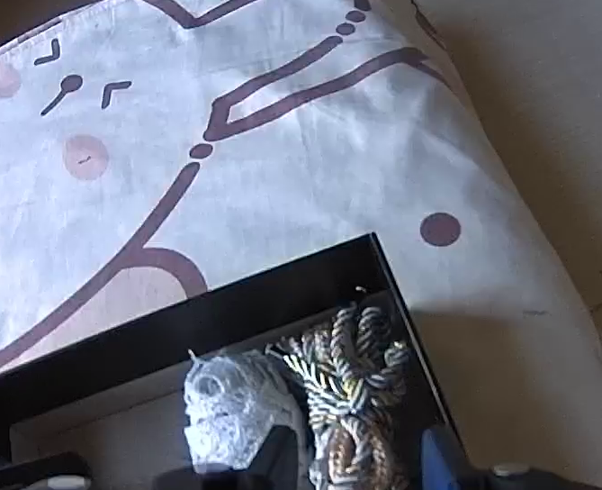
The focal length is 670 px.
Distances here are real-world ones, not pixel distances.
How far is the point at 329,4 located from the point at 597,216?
261 mm

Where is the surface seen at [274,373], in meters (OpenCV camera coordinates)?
(-0.011, 0.053, 0.273)

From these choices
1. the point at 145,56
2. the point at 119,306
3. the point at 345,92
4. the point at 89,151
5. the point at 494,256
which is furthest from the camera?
the point at 145,56

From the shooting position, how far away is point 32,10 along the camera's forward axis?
865 millimetres

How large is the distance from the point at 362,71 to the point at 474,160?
9.0 cm

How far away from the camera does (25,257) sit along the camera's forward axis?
15.04 inches

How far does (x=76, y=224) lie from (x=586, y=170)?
1.282ft

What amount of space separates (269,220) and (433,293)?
0.094 metres

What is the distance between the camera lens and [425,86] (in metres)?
0.378

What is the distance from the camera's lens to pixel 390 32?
40.9 cm

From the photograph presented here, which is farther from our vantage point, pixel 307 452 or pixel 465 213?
pixel 465 213

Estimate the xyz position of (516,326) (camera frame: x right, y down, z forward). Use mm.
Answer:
(97, 37, 292)

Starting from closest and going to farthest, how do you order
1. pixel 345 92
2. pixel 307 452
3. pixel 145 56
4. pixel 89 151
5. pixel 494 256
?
pixel 307 452 → pixel 494 256 → pixel 345 92 → pixel 89 151 → pixel 145 56

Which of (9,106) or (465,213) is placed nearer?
(465,213)

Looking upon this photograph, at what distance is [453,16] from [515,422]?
1.597ft

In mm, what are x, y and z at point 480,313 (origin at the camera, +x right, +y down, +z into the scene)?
(82, 31, 297)

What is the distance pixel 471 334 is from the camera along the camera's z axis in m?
0.293

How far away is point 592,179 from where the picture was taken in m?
0.506

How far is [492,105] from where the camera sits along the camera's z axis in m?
0.569

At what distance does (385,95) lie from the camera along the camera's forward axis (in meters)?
0.373

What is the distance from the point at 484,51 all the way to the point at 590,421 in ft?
1.419

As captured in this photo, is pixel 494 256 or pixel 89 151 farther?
pixel 89 151

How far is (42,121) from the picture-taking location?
0.447 metres
